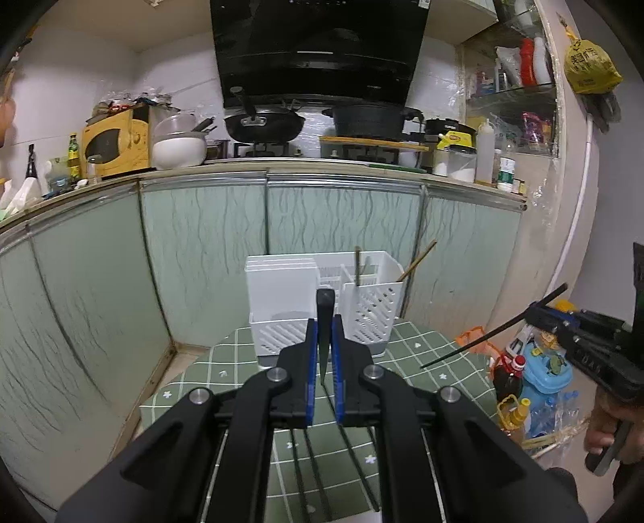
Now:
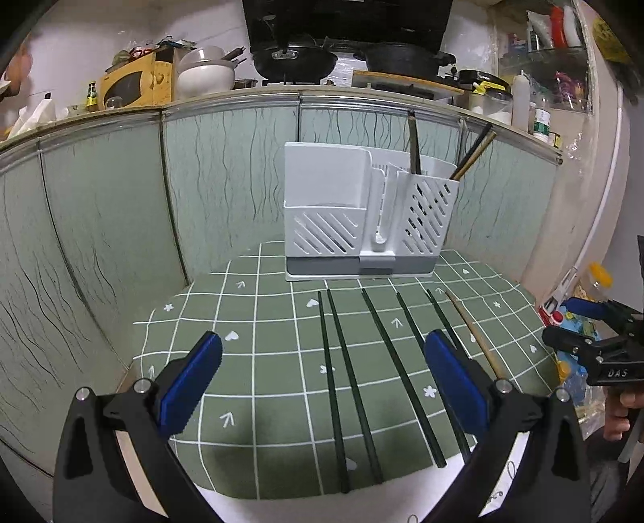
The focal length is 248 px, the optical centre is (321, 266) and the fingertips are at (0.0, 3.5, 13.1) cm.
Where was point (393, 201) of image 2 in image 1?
[343, 307]
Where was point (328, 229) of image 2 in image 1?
[288, 335]
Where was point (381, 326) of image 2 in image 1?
[334, 410]
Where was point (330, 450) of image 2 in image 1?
[295, 500]
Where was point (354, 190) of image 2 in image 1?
[308, 300]
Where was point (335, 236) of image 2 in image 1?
[294, 339]
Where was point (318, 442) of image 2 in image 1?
[287, 495]
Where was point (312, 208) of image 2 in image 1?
[273, 322]
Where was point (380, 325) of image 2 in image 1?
[333, 408]
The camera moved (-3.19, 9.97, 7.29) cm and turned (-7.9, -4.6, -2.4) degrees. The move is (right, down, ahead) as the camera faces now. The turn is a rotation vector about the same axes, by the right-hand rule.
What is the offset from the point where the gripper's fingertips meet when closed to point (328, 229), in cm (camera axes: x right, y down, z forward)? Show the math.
Same point in image 1: (288, 335)
Lens distortion: small
Without the rotation = (288, 335) rotated by (7.9, 4.6, 2.4) degrees = (307, 298)
Disparity in y = 298 - 229 = 69 px
Pixels from centre = 298 - 266 = 32 px
Depth = (focal length · move down - pixels from centre · move ahead) / disparity = (248 · 9.97 - 32 · 7.29) / 69 = (2472.56 - 233.28) / 69 = 2239.28 / 69 = 32.5 cm
Right of the camera = (x - centre x) · depth / focal length = (328 - 321) · 32.5 / 248 = 0.9 cm
Down from the camera = (y - centre y) · depth / focal length = (229 - 266) · 32.5 / 248 = -4.8 cm
From the fingertips = (right, down, depth) - fingertips = (0.9, -4.8, 32.5) - (0.0, 3.5, 13.1) = (0.9, -8.3, 19.4) cm
Would closing now pinch that exact spot? no
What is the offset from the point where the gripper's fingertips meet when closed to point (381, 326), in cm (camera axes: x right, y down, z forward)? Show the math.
Same point in image 1: (334, 410)
Lens distortion: too large to triangulate
Depth ≈ 28.1 cm
Right of the camera ≈ 7.1 cm
Down from the camera ≈ 7.1 cm
From the fingertips = (right, down, depth) - fingertips = (7.1, 7.1, 28.1) - (0.0, 3.5, 13.1) = (7.1, 3.6, 15.0) cm
Would closing now pinch that exact spot? no
